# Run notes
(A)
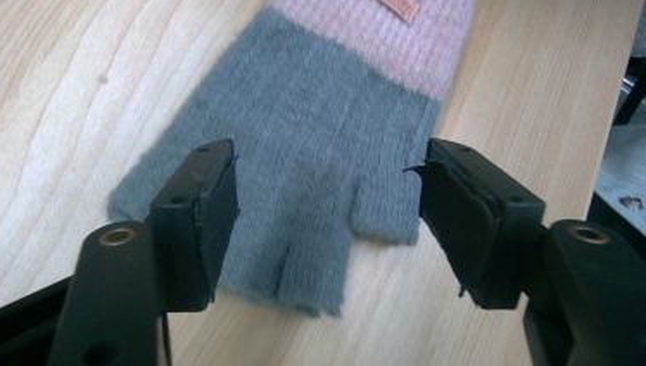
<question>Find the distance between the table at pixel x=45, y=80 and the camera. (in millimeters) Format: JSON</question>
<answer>{"value_mm": 151}</answer>
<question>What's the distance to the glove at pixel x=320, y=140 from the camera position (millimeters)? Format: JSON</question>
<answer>{"value_mm": 170}</answer>
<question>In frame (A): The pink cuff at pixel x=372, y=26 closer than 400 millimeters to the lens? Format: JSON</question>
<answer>{"value": true}</answer>
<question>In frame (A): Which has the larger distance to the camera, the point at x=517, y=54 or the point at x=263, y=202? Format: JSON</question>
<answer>{"value": "point at x=517, y=54"}</answer>
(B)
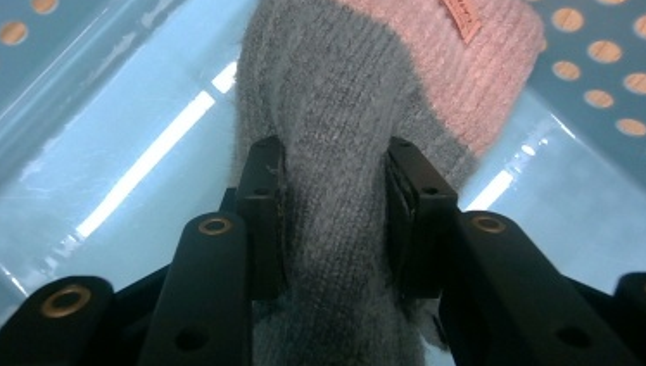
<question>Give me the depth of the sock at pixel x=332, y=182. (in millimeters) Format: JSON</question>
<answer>{"value_mm": 92}</answer>
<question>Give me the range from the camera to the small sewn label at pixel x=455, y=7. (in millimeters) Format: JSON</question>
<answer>{"value_mm": 113}</answer>
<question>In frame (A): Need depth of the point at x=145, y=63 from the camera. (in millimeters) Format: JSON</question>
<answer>{"value_mm": 162}</answer>
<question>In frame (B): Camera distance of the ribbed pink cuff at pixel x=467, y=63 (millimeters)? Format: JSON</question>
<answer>{"value_mm": 117}</answer>
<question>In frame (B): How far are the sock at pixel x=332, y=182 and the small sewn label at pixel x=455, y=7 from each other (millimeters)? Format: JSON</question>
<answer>{"value_mm": 68}</answer>
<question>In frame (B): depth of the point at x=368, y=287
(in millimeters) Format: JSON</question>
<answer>{"value_mm": 91}</answer>
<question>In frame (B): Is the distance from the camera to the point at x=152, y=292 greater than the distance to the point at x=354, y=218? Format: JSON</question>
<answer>{"value": false}</answer>
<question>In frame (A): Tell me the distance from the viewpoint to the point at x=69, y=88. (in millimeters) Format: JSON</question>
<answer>{"value_mm": 152}</answer>
